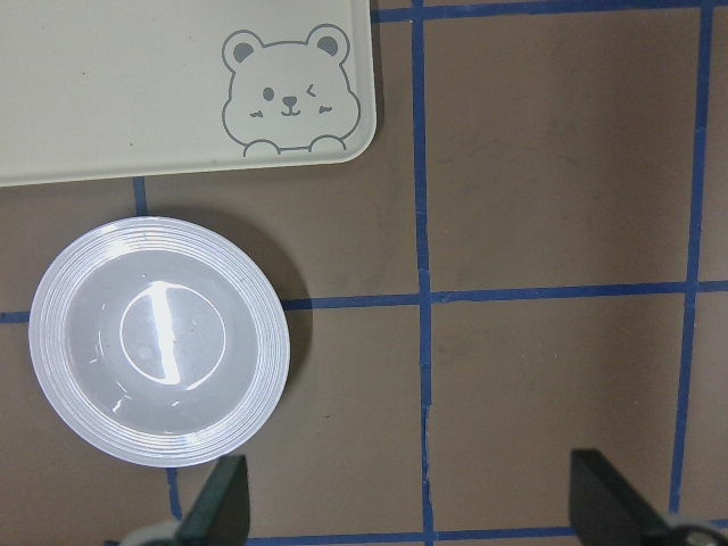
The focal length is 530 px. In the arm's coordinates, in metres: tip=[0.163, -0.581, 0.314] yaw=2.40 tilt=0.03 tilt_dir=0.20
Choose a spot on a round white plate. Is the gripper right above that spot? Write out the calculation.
Round white plate: at (160, 347)
Spot straight below the gripper: (387, 296)
Gap right in the image ≈ -0.206 m
Gap up in the image ≈ -0.044 m
Image right, in the arm's axes = (cos(yaw), sin(yaw)) = (cos(2.40), sin(2.40)) = (-0.737, 0.675)
Image up, in the arm's axes = (-sin(yaw), cos(yaw)) = (-0.675, -0.737)
Move = gap right × image right + gap up × image up = -0.206 × (-0.737, 0.675) + (-0.044) × (-0.675, -0.737) = (0.182, -0.107) m
Target = tip + move = (0.163, -0.581) + (0.182, -0.107) = (0.345, -0.688) m
Length of the move = √(0.182² + (-0.107)²) = 0.211 m
Lined up (within 0.02 m)? 0.211 ≥ 0.02, so no
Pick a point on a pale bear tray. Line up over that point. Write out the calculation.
Pale bear tray: at (130, 88)
Spot straight below the gripper: (387, 296)
Gap right in the image ≈ -0.213 m
Gap up in the image ≈ 0.182 m
Image right, in the arm's axes = (cos(yaw), sin(yaw)) = (cos(2.40), sin(2.40)) = (-0.737, 0.675)
Image up, in the arm's axes = (-sin(yaw), cos(yaw)) = (-0.675, -0.737)
Move = gap right × image right + gap up × image up = -0.213 × (-0.737, 0.675) + 0.182 × (-0.675, -0.737) = (0.034, -0.278) m
Target = tip + move = (0.163, -0.581) + (0.034, -0.278) = (0.197, -0.859) m
Length of the move = √(0.034² + (-0.278)²) = 0.280 m
Lined up to begin with (within 0.02 m)? 0.280 ≥ 0.02, so no
